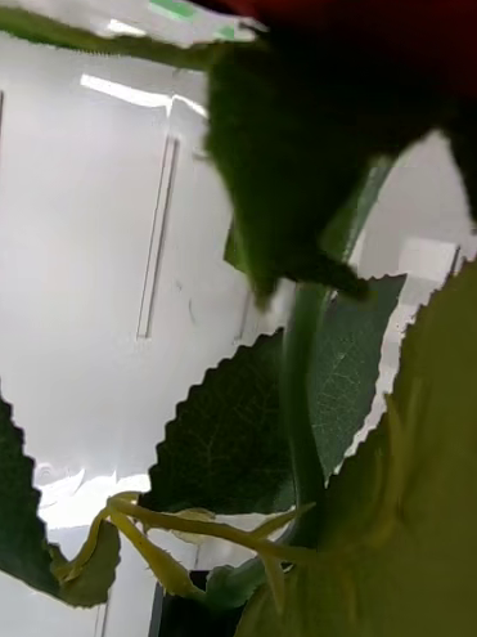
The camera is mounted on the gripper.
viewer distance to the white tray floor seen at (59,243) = 169 millimetres
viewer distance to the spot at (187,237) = 197 millimetres
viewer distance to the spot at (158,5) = 167 millimetres
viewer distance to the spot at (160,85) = 176 millimetres
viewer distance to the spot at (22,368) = 168 millimetres
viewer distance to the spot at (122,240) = 182 millimetres
